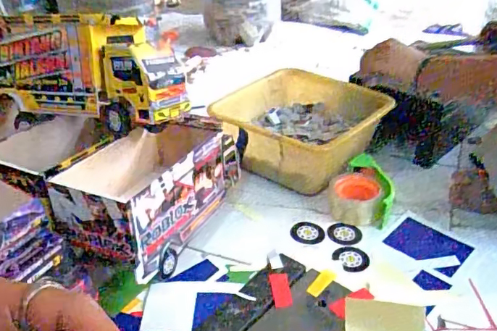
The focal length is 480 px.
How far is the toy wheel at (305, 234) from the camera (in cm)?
80.2
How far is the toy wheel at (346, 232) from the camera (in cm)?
79.7
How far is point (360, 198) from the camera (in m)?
0.806
